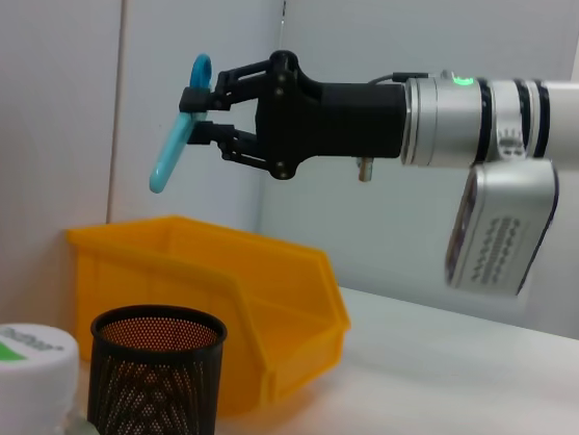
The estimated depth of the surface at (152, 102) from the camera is 63.2 cm.
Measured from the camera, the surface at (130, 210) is 63.0 cm away.
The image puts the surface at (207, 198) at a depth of 79.4 cm.
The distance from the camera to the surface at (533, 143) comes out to 39.2 cm.
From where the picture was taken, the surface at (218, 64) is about 75.3 cm away.
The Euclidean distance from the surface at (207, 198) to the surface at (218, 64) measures 16.5 cm.
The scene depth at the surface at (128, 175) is 61.5 cm.
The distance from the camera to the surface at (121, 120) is 58.9 cm.
